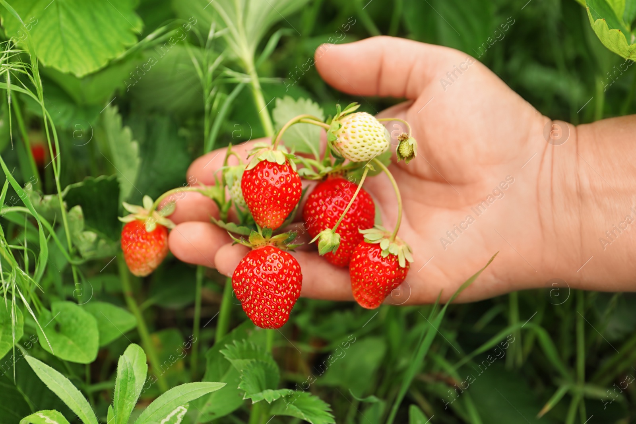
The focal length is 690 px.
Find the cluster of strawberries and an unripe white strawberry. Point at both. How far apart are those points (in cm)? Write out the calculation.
Cluster of strawberries: at (278, 208), depth: about 20.5 cm
Unripe white strawberry: at (359, 136), depth: about 20.4 cm
Difference across the image: about 3.2 cm
Depth difference = 20.5 - 20.4 = 0.1 cm
Straight-line distance = sqrt(difference across the image^2 + depth difference^2) = sqrt(3.2^2 + 0.1^2) = 3.2 cm
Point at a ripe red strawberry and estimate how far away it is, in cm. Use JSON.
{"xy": [332, 210], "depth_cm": 21.5}
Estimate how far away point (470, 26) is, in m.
0.27
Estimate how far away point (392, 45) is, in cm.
23.9
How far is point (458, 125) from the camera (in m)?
0.23
